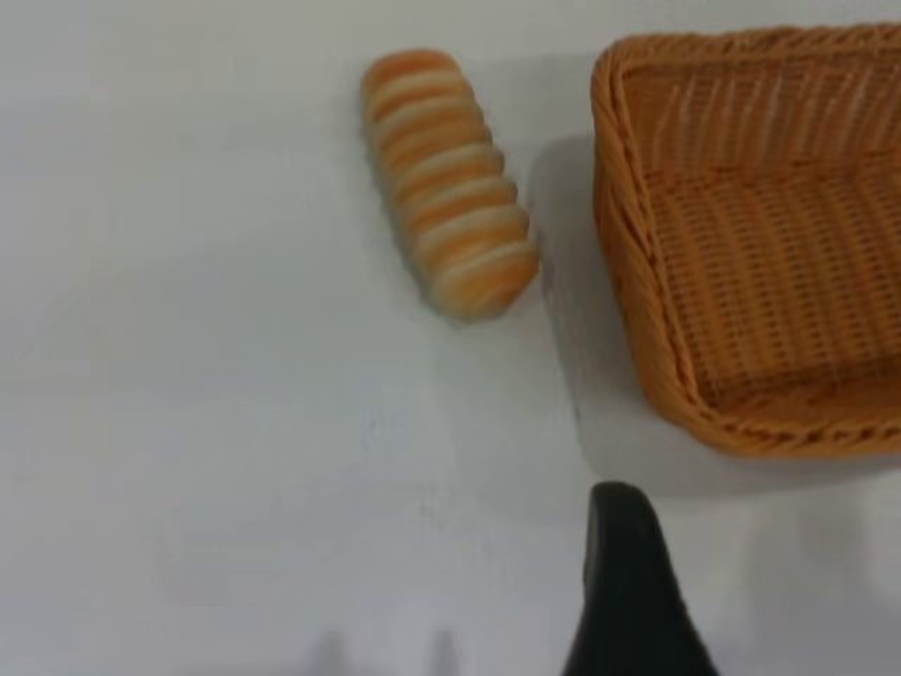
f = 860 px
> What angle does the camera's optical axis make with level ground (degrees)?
67
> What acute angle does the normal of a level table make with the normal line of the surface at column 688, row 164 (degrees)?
61
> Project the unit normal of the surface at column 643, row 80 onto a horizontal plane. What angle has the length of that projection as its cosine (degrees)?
11
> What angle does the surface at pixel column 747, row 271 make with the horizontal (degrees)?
2
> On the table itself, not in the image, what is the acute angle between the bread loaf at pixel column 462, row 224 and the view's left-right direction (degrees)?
72
